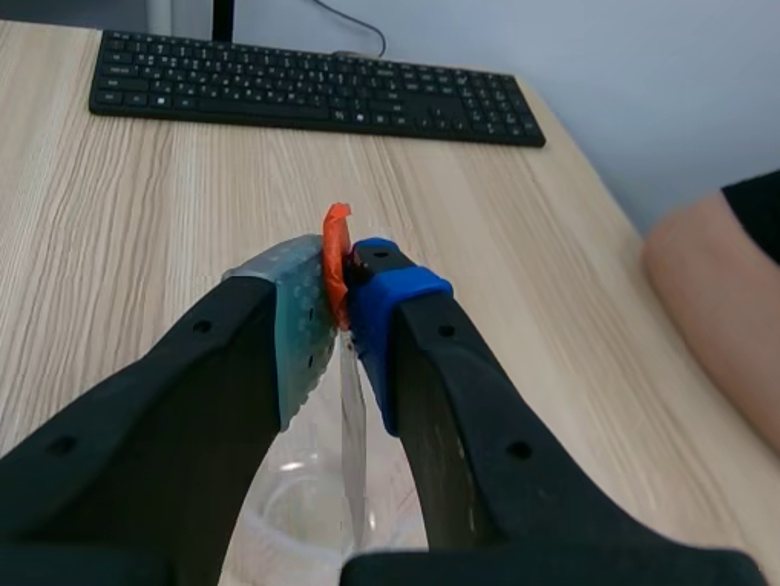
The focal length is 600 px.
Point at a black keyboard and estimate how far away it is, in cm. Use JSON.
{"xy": [150, 75], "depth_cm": 51.0}
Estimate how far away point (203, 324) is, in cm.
9.0
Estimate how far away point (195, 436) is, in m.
0.080
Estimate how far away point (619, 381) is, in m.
0.403
